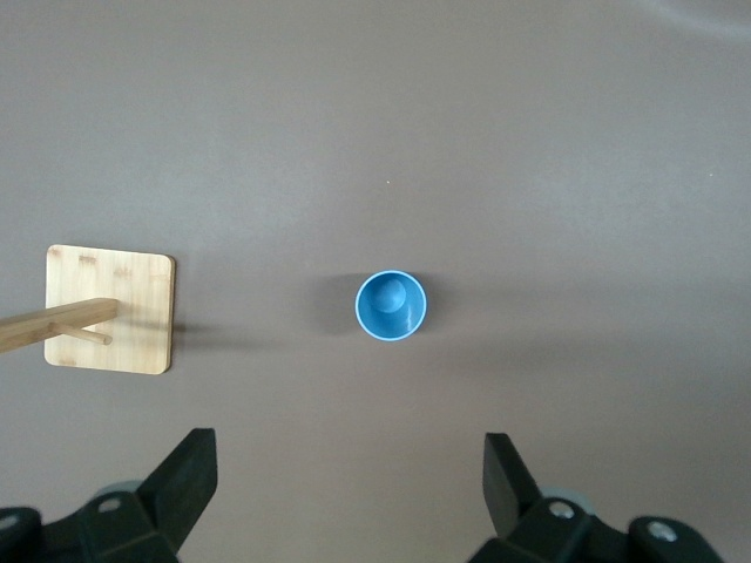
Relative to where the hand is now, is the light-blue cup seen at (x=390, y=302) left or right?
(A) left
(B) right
B
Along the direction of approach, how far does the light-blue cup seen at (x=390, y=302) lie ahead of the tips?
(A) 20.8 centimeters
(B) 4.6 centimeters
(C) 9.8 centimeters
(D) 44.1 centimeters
D
